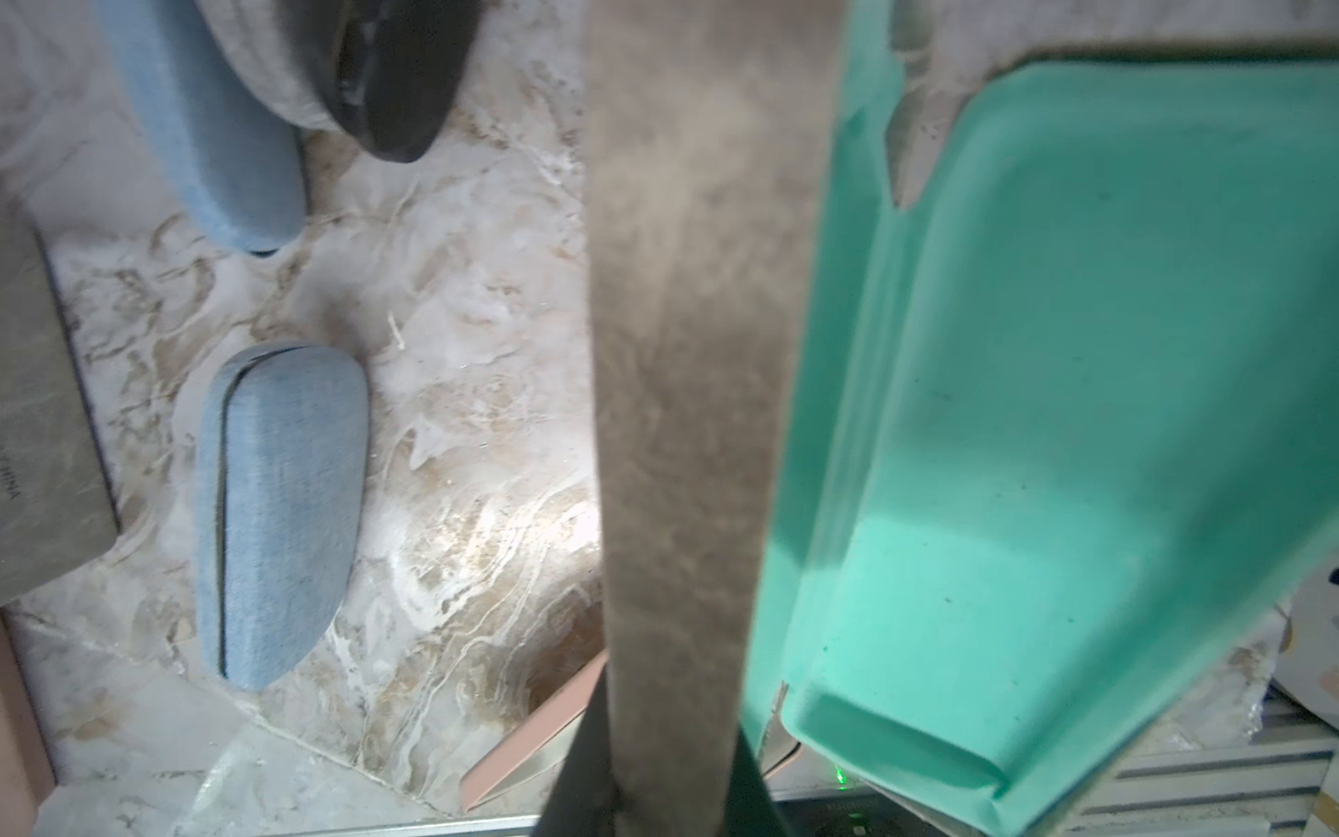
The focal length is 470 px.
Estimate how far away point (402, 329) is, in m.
0.231
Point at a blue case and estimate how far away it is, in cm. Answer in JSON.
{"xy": [281, 448], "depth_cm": 18.9}
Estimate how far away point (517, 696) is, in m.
0.292
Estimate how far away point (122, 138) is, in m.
0.207
